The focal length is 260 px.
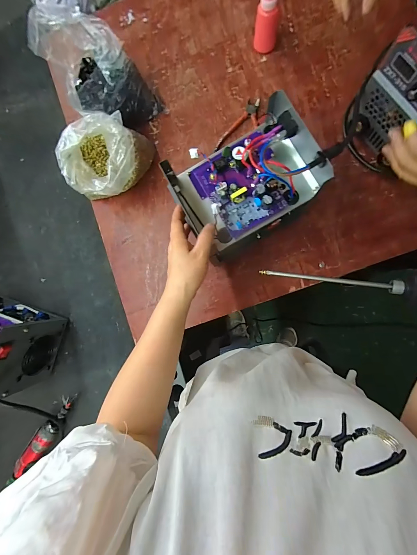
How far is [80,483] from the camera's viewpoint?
17.1 centimetres

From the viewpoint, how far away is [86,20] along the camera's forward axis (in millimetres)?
463

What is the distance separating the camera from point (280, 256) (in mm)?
542

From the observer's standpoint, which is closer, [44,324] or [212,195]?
[212,195]

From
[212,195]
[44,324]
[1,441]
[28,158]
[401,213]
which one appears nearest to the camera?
[212,195]

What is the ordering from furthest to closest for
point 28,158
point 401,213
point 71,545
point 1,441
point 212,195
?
point 28,158 → point 1,441 → point 401,213 → point 212,195 → point 71,545

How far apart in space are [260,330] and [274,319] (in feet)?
0.28

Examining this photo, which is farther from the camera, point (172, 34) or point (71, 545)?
point (172, 34)

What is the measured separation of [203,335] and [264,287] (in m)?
0.78

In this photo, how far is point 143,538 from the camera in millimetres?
164

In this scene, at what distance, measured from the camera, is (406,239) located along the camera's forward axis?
50.9 cm

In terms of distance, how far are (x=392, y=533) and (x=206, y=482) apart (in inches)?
4.59

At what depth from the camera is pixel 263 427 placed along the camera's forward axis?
221 millimetres

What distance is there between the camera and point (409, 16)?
0.53 meters

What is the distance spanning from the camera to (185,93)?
1.951 ft

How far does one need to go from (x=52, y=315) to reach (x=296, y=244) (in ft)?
1.96

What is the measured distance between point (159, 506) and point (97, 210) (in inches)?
22.39

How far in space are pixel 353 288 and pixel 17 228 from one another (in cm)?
126.1

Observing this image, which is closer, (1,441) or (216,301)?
(216,301)

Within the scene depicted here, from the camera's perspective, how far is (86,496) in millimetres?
168

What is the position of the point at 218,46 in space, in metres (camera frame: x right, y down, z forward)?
(0.024, -0.527, 0.593)

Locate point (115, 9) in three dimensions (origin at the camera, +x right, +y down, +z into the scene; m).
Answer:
(-0.231, -0.670, 0.649)

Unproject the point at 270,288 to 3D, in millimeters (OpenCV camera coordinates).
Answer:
(129, 23, 544)
